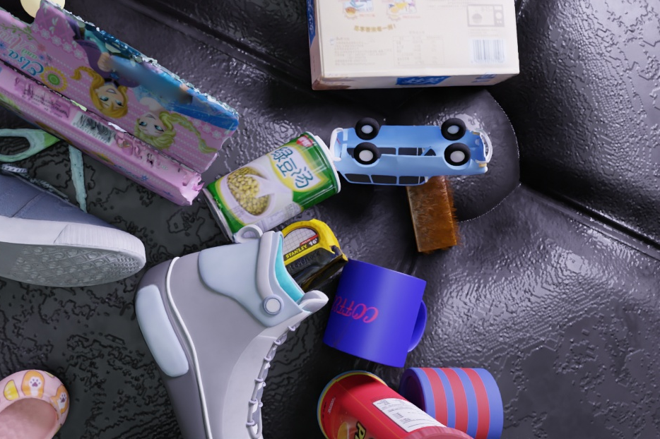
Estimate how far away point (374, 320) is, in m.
0.594
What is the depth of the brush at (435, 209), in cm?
67.3
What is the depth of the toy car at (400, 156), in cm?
63.4
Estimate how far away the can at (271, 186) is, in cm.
62.3
